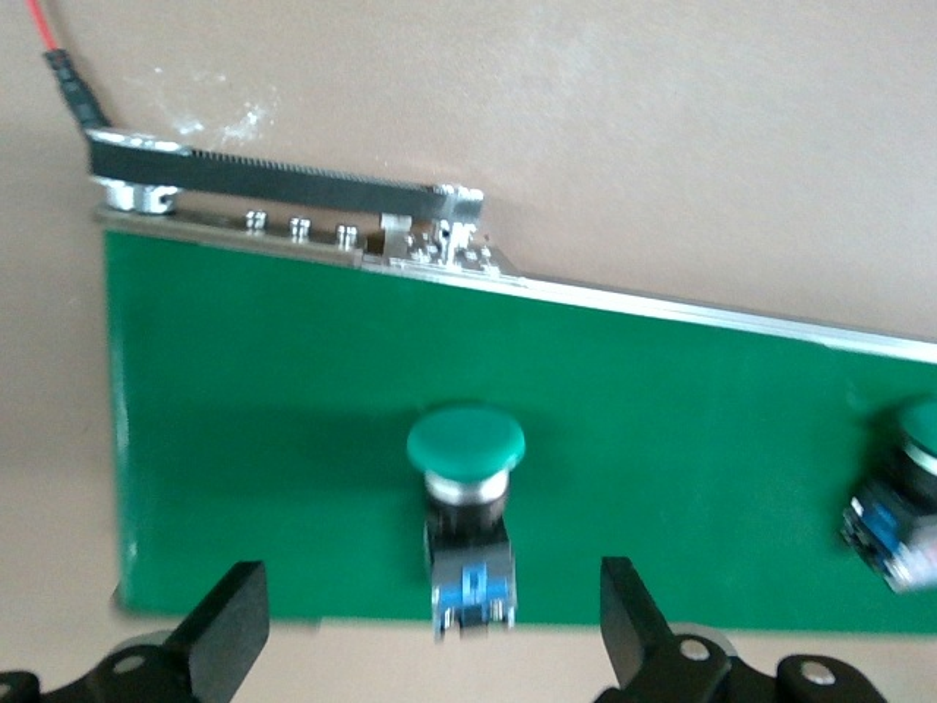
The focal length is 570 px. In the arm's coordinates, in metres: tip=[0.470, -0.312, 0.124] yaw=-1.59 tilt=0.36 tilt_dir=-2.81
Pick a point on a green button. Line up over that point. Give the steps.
Green button: pixel (463, 443)
Where the gripper would land: (428, 485)
Gap right in the picture ≈ 0.013 m
Gap up in the picture ≈ 0.016 m
Picture right, in the arm's axes = (cos(yaw), sin(yaw)) = (cos(-1.59), sin(-1.59)) = (-0.019, -1.000)
Picture up, in the arm's axes = (-sin(yaw), cos(yaw)) = (1.000, -0.019)
Move = gap right × picture right + gap up × picture up = 0.013 × (-0.019, -1.000) + 0.016 × (1.000, -0.019) = (0.016, -0.013) m
Goal = tip + move = (0.470, -0.312) + (0.016, -0.013) = (0.486, -0.325) m
Length of the move = √(0.016² + (-0.013)²) = 0.021 m
Lined up before the move (within 0.02 m)? 0.021 ≥ 0.02, so no
